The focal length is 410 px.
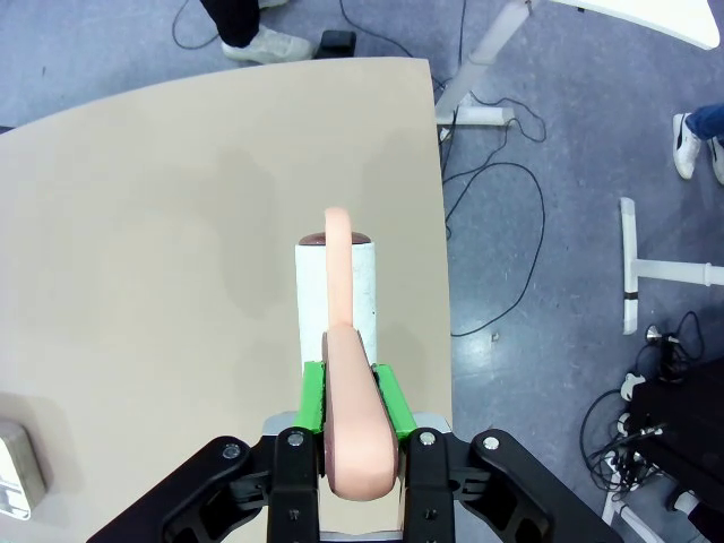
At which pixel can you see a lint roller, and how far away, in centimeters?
(335, 303), 17.9 centimeters

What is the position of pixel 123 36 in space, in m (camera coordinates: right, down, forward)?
(-0.915, -0.923, 1.178)

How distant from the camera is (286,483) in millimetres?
86

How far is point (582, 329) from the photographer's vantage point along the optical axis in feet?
4.430

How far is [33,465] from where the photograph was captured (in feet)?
1.155

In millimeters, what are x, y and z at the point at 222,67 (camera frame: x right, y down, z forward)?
(-481, -717, 1208)

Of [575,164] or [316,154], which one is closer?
[316,154]

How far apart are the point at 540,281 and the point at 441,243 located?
109.7 centimetres

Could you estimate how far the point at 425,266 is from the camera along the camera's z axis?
1.238 ft

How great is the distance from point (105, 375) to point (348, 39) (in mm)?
1223

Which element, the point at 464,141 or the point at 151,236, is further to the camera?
the point at 464,141

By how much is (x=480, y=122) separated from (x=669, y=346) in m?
1.130

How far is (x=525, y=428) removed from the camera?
1.359 meters

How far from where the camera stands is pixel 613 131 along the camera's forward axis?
132.1 centimetres

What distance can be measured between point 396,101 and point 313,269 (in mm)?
244

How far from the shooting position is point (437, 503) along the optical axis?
0.267 ft

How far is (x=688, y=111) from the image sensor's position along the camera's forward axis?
4.374 ft
